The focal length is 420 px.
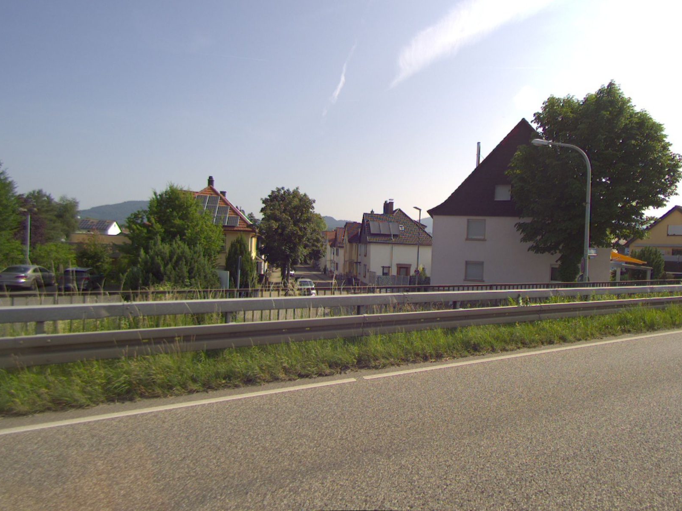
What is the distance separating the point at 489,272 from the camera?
30.0 m

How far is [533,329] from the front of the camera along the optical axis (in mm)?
7697

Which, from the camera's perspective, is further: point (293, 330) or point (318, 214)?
point (318, 214)

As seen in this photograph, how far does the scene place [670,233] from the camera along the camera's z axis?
44574 mm

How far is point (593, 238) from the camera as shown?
77.2 ft

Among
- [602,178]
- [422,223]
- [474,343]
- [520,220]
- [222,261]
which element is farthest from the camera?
[422,223]

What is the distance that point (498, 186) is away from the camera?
98.0ft

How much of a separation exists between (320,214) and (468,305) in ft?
73.3

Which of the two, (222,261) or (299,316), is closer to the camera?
(299,316)

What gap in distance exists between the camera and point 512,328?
24.1 feet

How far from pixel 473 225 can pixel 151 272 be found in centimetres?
2217

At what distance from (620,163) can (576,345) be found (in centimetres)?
1897

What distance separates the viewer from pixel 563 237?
2456 cm

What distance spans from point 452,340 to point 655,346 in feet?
12.8

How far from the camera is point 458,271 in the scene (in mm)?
30590

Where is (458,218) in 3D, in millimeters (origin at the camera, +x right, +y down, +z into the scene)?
(8612, -2603, 30515)

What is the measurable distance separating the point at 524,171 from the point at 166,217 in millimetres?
24151

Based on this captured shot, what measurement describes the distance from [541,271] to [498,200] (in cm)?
566

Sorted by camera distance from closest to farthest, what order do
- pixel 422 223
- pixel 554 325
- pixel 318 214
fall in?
pixel 554 325, pixel 318 214, pixel 422 223

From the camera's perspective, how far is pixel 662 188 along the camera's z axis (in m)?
21.3

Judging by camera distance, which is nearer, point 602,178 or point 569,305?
point 569,305

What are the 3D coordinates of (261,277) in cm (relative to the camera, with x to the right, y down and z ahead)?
(-1013, 263, 5421)

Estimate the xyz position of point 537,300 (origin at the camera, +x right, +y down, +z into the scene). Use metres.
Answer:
(4.55, 1.01, 9.49)
